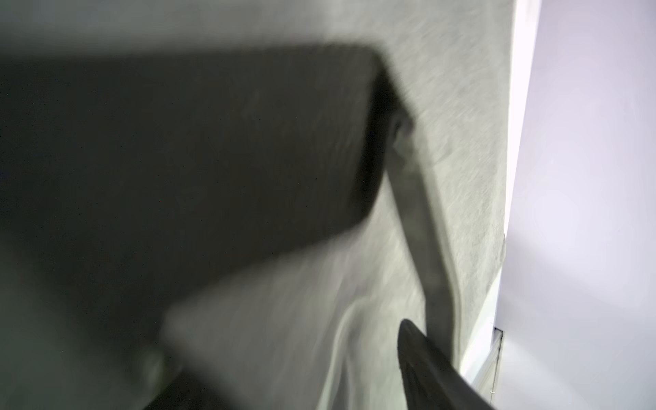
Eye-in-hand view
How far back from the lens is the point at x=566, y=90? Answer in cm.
In camera coordinates, the point at x=566, y=90 has a depth of 37.4 centimeters.
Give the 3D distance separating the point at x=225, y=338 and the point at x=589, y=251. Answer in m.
The straight-line distance between the point at x=225, y=338 and the point at x=589, y=251 is 0.592 meters.
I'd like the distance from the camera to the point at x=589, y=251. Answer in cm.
The point at x=589, y=251 has a depth from the camera of 40.3 centimeters.
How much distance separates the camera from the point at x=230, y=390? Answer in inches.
The point at x=230, y=390 sits 3.2 inches from the camera.
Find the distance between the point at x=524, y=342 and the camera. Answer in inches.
The camera sees the point at x=524, y=342 at a depth of 20.3 inches.
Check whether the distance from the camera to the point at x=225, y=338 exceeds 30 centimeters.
No.
